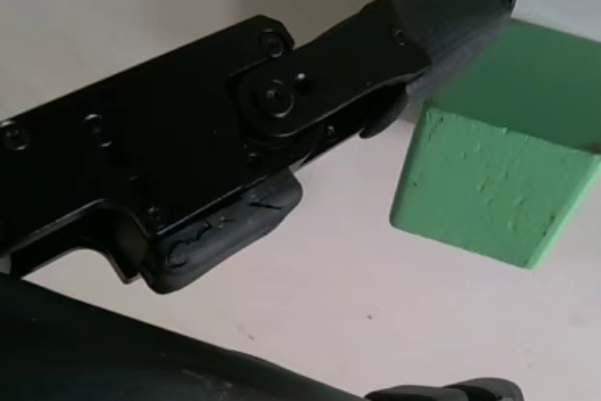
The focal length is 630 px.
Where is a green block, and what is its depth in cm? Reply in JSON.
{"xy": [504, 144], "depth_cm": 15.8}
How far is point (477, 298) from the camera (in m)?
0.29
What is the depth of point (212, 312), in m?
0.39
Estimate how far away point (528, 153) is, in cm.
15.8
